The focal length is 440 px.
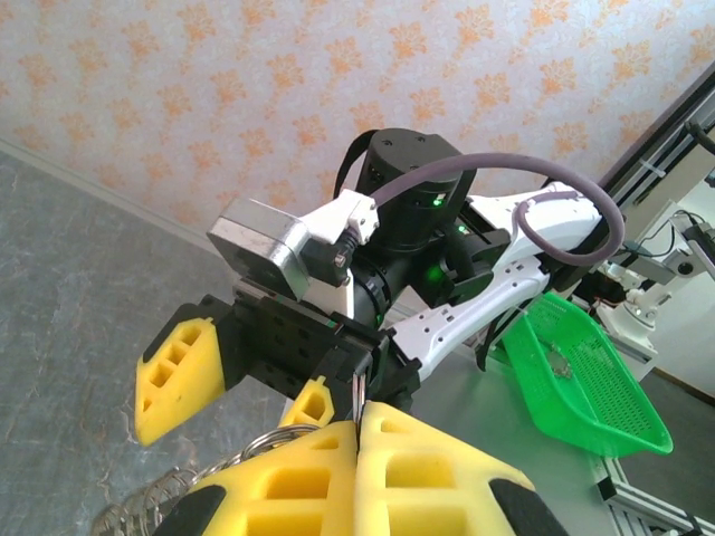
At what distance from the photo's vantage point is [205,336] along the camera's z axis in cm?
22.4

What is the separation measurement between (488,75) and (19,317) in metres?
0.67

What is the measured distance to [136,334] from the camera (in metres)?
0.53

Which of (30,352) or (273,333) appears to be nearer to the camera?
(273,333)

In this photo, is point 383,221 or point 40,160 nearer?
point 383,221

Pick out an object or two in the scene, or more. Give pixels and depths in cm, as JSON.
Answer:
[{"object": "green basket", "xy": [581, 374], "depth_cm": 95.4}]

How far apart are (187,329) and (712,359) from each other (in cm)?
416.1

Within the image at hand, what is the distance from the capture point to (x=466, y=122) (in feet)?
2.20

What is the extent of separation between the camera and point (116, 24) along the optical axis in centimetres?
65.1

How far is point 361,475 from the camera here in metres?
0.06

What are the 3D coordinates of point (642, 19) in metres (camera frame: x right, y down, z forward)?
(0.387, -0.332, 0.580)

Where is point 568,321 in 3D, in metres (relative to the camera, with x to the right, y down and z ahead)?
(0.502, 0.121, 1.017)

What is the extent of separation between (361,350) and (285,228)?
0.07 m

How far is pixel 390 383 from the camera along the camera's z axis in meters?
0.48

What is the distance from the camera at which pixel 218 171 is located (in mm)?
755

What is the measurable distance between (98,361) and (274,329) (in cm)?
34.1

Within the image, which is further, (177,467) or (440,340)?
(440,340)

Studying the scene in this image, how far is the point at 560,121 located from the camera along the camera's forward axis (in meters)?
0.66
